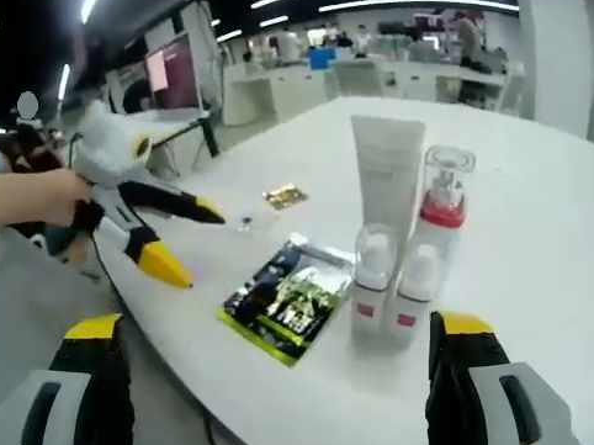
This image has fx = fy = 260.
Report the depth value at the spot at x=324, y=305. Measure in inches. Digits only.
10.9

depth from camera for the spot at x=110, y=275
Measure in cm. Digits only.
36.0

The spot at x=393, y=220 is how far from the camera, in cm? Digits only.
21.7

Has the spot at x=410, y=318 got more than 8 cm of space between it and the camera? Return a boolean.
true

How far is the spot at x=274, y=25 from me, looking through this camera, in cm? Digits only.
407.0

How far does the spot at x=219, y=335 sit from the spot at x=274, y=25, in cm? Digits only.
553.3

